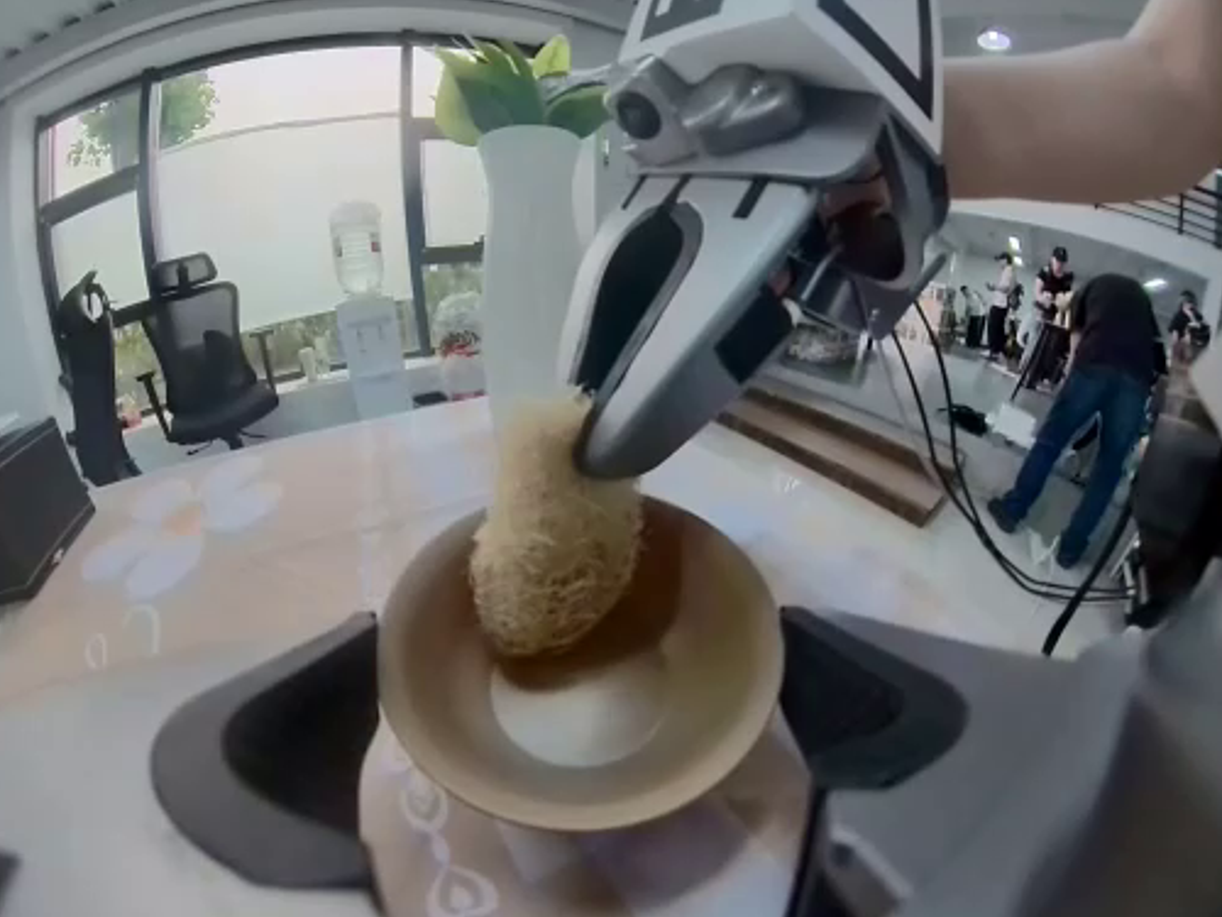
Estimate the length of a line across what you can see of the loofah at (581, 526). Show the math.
Real size ≈ 6.0 cm
Edge pixels: (477, 526), (641, 526)
Size in the image = 641 - 477 = 164 px
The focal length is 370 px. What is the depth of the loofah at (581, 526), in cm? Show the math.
Depth = focal length · real size / size in the image = 370 · 6.0 / 164 = 13.5 cm
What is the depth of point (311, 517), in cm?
20.5
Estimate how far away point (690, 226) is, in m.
0.110
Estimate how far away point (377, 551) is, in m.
0.183
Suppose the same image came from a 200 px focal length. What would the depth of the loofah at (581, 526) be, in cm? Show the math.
Depth = focal length · real size / size in the image = 200 · 6.0 / 164 = 7.3 cm
